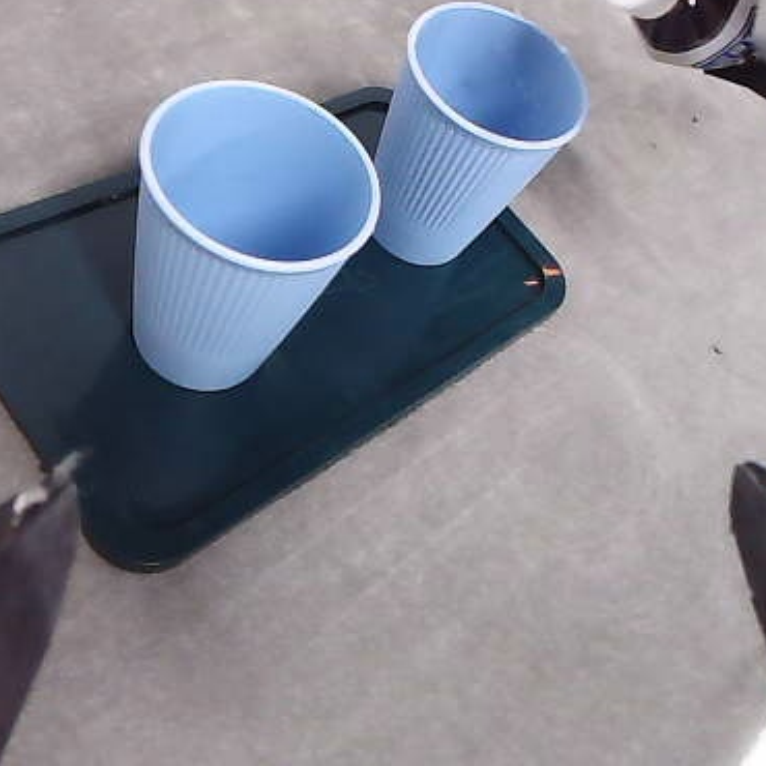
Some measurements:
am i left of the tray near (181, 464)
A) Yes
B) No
B) No
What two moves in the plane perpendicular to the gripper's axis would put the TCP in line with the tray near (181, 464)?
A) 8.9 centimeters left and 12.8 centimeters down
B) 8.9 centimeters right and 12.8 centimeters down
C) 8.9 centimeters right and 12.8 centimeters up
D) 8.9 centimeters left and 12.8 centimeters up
A) 8.9 centimeters left and 12.8 centimeters down
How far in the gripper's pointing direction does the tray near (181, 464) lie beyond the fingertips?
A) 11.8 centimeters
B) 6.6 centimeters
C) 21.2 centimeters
C) 21.2 centimeters
